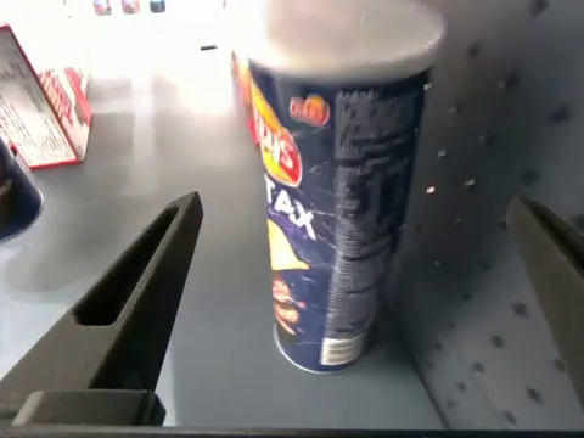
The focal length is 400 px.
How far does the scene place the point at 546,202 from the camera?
0.432 feet

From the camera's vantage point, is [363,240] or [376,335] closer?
[363,240]

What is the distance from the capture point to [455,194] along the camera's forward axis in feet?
0.600

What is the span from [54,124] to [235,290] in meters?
0.239

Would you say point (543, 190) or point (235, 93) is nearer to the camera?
point (543, 190)

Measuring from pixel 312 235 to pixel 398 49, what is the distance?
0.270 feet

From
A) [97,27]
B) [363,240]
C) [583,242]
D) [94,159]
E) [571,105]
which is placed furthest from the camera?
[97,27]

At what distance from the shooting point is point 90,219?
1.210 feet

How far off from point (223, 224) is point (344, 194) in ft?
0.777

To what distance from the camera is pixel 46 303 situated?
1.029 feet

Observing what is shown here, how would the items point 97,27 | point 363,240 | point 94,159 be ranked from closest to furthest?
point 363,240, point 94,159, point 97,27

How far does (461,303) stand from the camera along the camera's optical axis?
0.196m

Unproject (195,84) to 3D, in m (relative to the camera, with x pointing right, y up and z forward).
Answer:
(-0.127, 0.179, 0.543)

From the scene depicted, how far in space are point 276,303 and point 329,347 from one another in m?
0.040

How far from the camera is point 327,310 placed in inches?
8.02

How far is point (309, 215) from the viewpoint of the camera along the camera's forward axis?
0.529 ft

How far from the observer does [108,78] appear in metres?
0.559

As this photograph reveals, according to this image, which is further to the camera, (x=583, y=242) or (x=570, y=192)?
(x=570, y=192)

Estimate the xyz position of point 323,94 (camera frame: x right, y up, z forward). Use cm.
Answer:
(0.9, 3.7, 11.9)

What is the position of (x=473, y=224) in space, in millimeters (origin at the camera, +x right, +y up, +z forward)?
(83, -3, 174)

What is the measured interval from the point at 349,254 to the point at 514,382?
0.305 ft

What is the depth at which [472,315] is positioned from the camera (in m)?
0.188

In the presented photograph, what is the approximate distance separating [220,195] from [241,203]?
0.076ft
